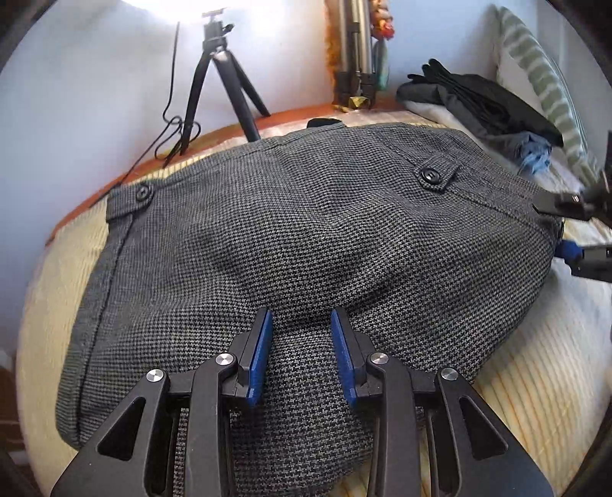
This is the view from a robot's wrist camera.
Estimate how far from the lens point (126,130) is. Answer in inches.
10.5 inches
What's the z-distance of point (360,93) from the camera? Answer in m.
0.311 meters
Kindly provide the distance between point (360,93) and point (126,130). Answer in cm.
39.4 centimeters
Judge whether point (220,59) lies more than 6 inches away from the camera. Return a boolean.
true
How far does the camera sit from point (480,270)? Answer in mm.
112 millimeters
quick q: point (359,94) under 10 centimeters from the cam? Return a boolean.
false
